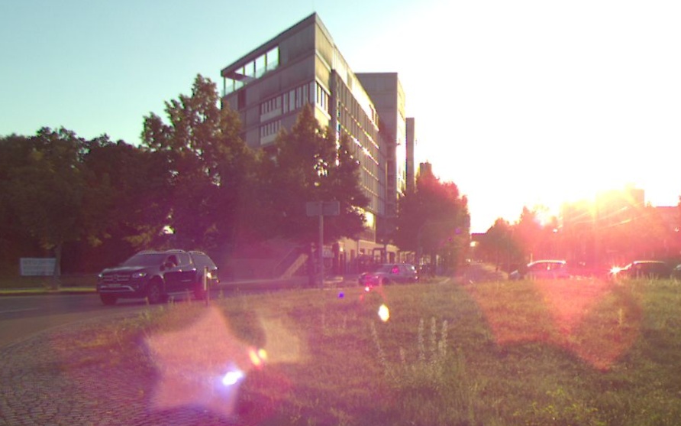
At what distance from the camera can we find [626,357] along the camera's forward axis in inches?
332

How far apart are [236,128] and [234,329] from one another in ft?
126

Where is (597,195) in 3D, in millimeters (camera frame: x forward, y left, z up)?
(55432, -19271, 1303)

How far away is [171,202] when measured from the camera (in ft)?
156

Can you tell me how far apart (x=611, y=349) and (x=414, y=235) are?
6933cm

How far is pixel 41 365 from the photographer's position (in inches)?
415

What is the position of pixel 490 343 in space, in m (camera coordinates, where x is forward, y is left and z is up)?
(9.85, -1.99, -1.67)

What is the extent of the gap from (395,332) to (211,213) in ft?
124

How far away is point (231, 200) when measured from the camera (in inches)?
1876

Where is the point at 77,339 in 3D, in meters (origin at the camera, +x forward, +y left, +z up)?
(13.88, 4.58, -2.17)

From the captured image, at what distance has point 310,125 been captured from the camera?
56256mm

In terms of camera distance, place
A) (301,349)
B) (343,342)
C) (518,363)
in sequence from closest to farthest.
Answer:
(518,363) → (301,349) → (343,342)

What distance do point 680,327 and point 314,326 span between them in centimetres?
608

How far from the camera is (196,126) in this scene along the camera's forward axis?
4940 cm

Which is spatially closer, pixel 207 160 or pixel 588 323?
pixel 588 323

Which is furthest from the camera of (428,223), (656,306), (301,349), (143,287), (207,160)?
(428,223)

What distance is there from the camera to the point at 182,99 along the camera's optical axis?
52748 mm

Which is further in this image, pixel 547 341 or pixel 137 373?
pixel 547 341

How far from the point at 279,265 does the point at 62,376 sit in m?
69.8

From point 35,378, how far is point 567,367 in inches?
241

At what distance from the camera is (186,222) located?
4722cm

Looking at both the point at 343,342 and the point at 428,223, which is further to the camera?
the point at 428,223

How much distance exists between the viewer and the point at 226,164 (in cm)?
5204
